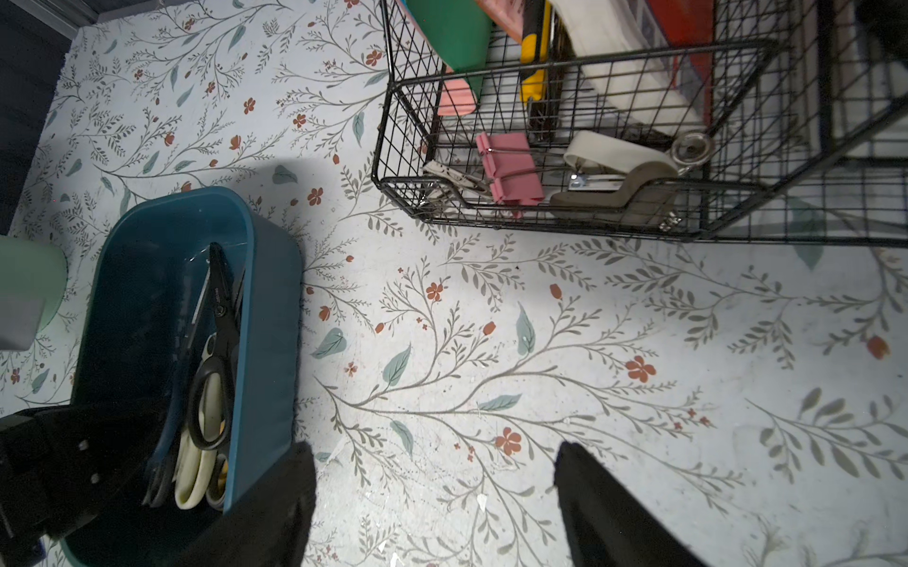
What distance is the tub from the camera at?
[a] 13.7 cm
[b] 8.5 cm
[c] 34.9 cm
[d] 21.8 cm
d
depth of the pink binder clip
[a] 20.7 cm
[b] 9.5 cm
a
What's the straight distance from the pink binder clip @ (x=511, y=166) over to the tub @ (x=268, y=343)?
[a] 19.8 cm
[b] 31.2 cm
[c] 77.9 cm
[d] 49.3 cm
a
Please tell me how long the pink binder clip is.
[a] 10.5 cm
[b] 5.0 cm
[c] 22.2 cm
b
